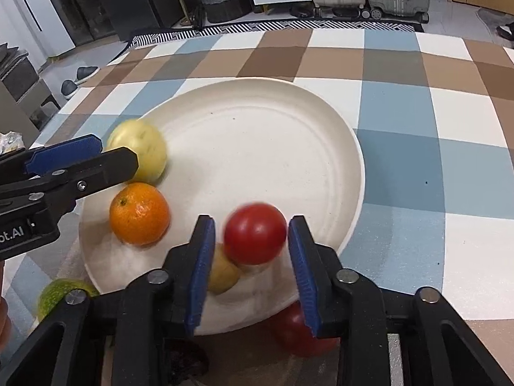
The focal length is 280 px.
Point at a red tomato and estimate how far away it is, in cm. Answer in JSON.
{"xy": [254, 238], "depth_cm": 13.2}
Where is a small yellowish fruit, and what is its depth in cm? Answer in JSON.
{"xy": [142, 138], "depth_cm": 19.0}
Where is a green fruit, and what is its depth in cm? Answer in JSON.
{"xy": [54, 292], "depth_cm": 12.8}
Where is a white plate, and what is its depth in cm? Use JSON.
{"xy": [243, 139], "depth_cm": 23.9}
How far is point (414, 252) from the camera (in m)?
0.144
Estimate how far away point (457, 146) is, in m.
0.183
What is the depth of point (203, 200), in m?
0.210
